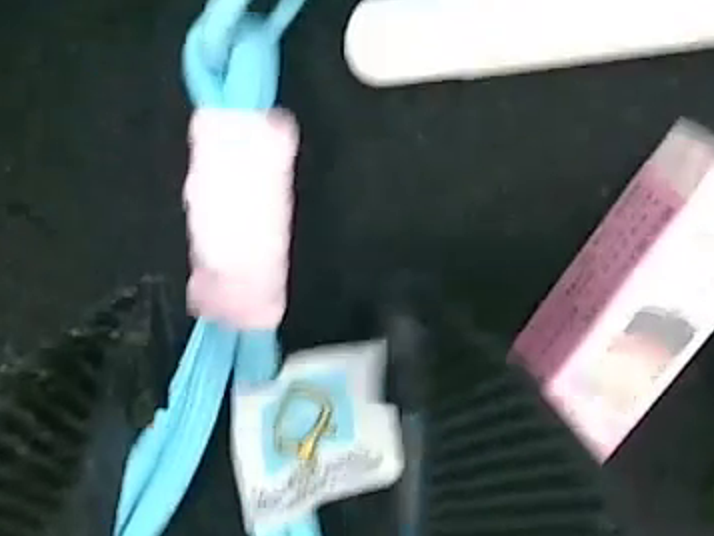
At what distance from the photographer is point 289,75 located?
0.435ft

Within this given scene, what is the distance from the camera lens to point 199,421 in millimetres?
146

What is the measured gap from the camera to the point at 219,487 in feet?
0.544

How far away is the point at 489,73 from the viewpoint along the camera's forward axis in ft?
0.445

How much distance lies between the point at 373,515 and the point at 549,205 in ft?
0.218

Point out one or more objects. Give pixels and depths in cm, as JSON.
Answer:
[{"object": "eraser", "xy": [651, 287], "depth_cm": 13.7}, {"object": "paper tag", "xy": [311, 447], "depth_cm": 15.0}, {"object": "pink sleeve", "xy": [241, 215], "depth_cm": 13.1}]

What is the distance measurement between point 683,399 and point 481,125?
63 millimetres

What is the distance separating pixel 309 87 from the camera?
13.4cm

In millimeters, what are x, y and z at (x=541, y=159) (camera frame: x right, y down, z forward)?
(28, -17, 143)

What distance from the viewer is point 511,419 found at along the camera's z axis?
105 mm

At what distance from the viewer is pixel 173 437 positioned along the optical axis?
0.146m

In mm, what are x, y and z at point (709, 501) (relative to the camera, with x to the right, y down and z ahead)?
(63, 42, 178)

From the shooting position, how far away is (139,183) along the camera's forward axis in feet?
0.450

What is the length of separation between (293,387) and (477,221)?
39mm

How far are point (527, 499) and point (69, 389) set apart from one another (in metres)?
0.052
